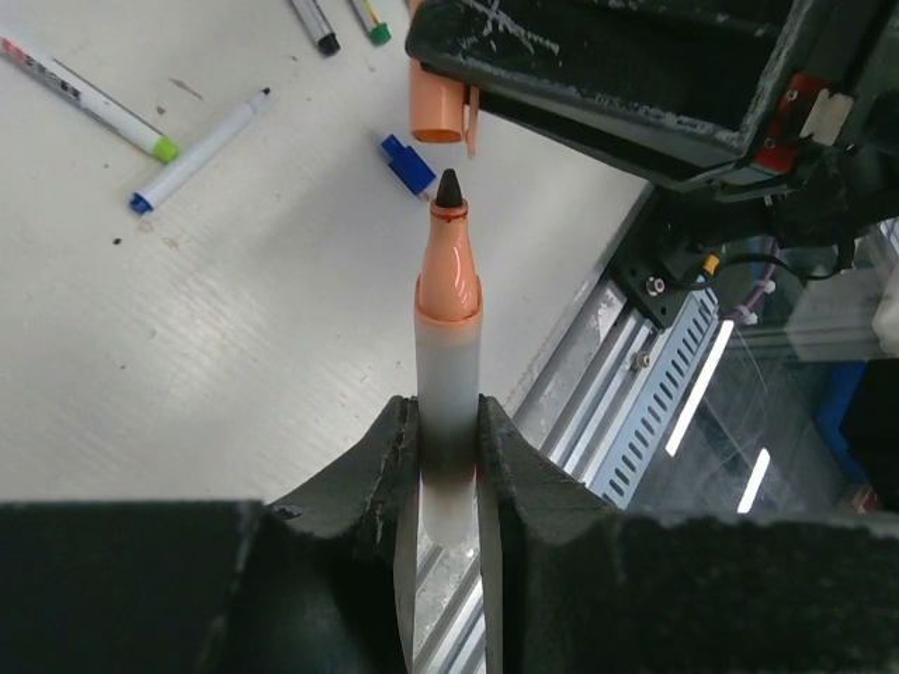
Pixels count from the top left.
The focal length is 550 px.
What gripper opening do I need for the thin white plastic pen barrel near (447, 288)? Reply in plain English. Width-wise, the thin white plastic pen barrel near (447, 288) comes in at 1.3 centimeters.
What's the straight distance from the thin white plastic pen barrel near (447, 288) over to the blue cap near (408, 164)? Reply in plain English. A straight line from the thin white plastic pen barrel near (447, 288) to the blue cap near (408, 164) would be 21.1 centimeters long.
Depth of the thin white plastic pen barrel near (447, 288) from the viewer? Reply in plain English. The camera sees the thin white plastic pen barrel near (447, 288) at a depth of 10.4 centimeters.
